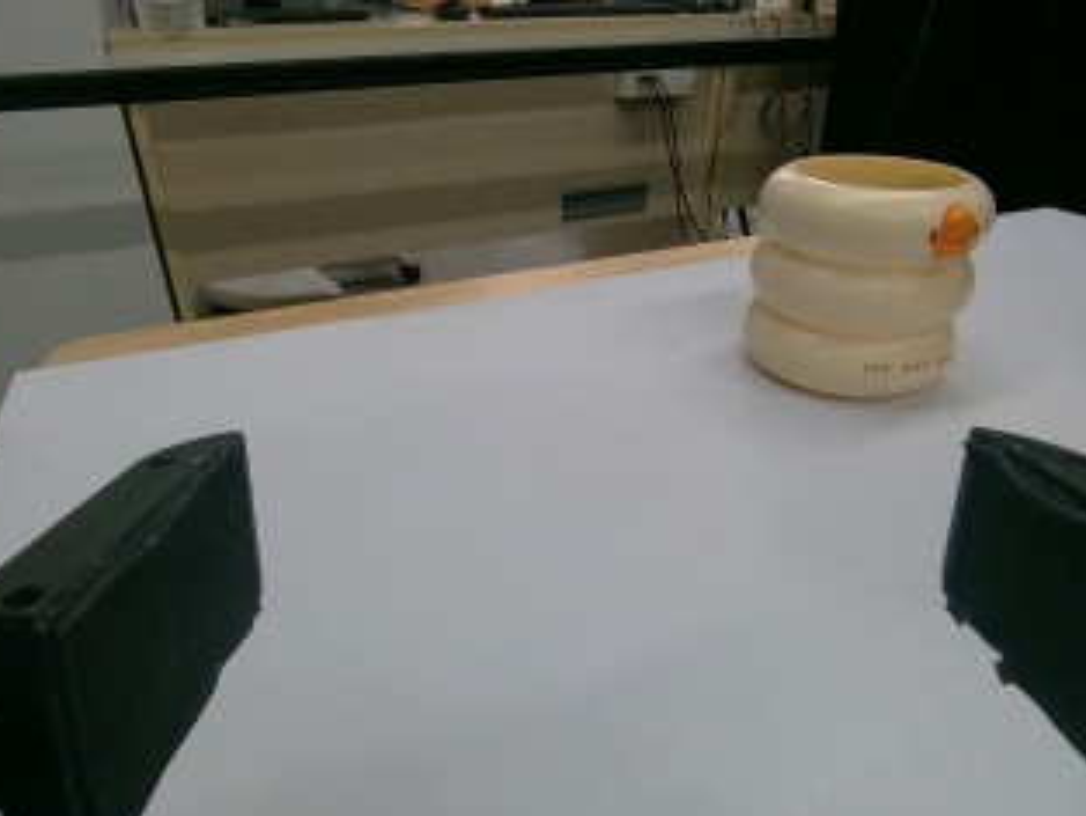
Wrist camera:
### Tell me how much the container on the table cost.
I can't tell what it cost from the photo.

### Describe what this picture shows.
A cream-colored, ringed container with a small orange beak-like decoration stands on a white-covered table between two dark gripper fingers, with a beige panel and some cables in the background.

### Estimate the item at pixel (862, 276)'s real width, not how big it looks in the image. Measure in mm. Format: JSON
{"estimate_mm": 101}

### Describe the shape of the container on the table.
It is round and open at the top, with sides that bulge out like three stacked rings.

